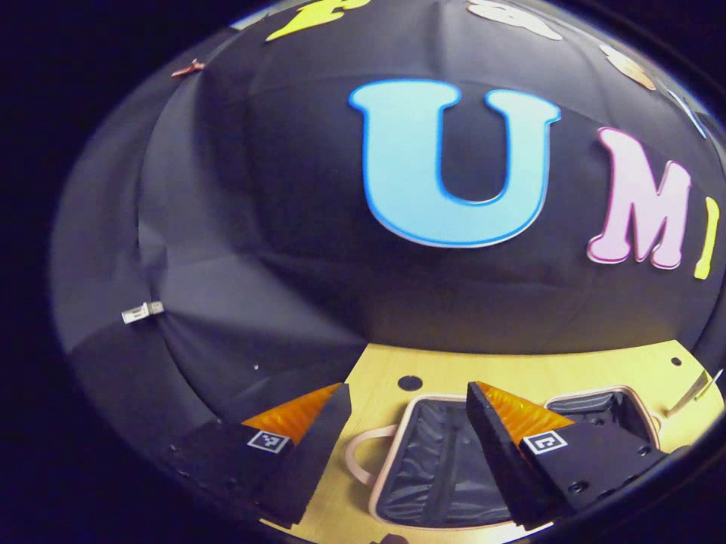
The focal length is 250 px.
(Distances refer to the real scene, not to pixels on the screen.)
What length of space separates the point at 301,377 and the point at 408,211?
448 millimetres

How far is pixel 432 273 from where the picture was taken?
1.309ft

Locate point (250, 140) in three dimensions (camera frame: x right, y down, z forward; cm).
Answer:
(-21.4, -25.9, 33.9)

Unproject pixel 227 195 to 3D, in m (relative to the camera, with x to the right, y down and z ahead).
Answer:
(-0.267, -0.163, 0.392)

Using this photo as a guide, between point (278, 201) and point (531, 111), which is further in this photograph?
point (278, 201)

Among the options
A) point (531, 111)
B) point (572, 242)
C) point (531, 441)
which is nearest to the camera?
point (531, 441)

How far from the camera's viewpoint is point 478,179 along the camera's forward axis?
293mm

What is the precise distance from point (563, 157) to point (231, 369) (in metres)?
0.724

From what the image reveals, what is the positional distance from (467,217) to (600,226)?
253 millimetres

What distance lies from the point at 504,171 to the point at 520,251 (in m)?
0.149

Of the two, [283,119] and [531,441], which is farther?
[283,119]

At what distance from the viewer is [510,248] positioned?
1.082ft

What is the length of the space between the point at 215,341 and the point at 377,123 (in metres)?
0.487

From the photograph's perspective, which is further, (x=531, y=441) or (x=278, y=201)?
(x=278, y=201)

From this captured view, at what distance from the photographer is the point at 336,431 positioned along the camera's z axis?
10.8 cm

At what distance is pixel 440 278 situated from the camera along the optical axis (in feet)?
1.311

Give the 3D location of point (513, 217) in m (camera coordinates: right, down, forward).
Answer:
(0.221, -0.096, 0.301)

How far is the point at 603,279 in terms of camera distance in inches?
11.50

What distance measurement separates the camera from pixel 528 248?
1.052ft

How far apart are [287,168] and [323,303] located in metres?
0.313

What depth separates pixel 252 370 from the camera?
43.1 centimetres

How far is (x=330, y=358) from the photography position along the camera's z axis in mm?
532

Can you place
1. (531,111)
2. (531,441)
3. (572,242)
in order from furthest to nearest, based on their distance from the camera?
(572,242), (531,111), (531,441)
